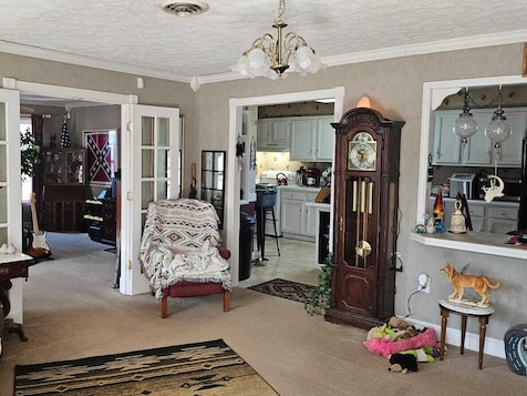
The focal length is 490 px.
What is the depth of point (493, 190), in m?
4.129
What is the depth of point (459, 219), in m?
4.129
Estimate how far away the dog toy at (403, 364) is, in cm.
352.9
